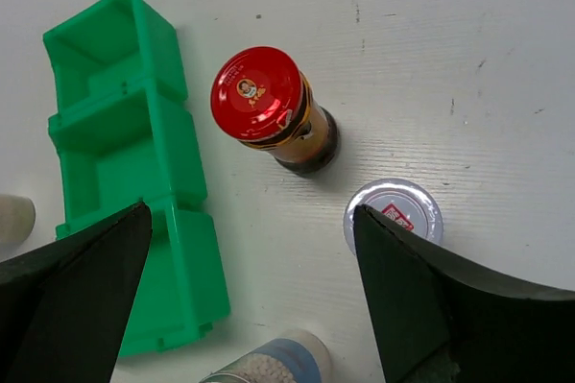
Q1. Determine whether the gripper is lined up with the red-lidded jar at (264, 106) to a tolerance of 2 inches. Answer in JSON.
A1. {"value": true}

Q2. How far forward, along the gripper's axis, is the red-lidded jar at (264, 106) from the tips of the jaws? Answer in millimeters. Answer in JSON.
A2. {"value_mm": 105}

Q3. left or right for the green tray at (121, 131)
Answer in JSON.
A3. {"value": "left"}

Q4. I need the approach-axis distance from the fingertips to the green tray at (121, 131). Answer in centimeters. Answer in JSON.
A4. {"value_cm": 22.0}

